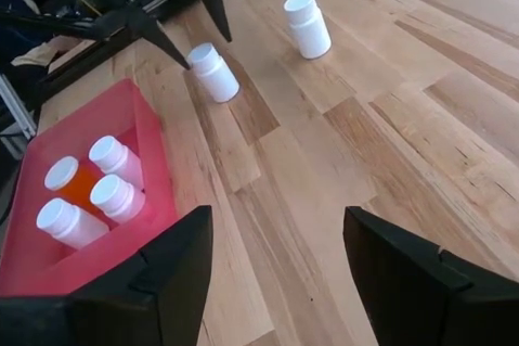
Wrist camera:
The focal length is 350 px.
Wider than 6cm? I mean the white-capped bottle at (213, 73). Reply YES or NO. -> NO
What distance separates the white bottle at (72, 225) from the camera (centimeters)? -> Roughly 37.4cm
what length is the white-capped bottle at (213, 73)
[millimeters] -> Roughly 76mm
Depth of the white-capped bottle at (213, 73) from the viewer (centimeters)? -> Roughly 43.9cm
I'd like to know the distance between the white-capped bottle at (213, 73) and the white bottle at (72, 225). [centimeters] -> Roughly 23.8cm
